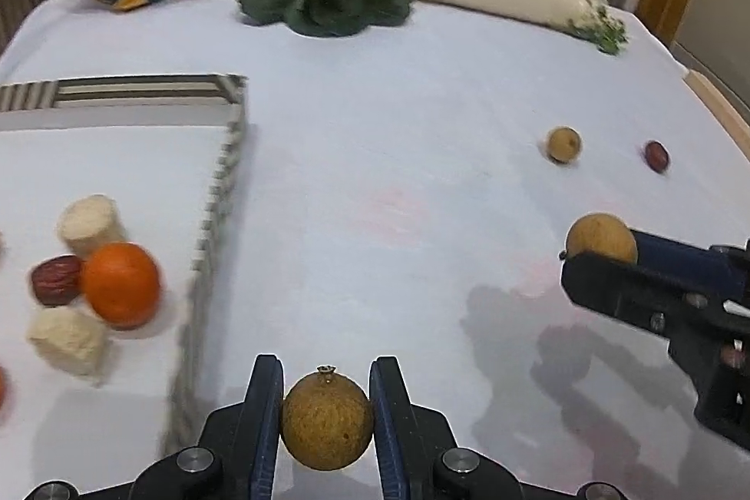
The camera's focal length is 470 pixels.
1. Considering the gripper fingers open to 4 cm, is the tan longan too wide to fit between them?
Nope.
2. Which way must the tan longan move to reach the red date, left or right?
Right.
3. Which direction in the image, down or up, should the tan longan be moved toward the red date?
Up.
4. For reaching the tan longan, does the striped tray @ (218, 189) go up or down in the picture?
Down.
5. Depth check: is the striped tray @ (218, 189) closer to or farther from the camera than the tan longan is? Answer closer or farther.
Farther.
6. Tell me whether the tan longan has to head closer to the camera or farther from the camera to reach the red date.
Farther.
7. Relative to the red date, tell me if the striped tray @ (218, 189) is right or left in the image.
Left.
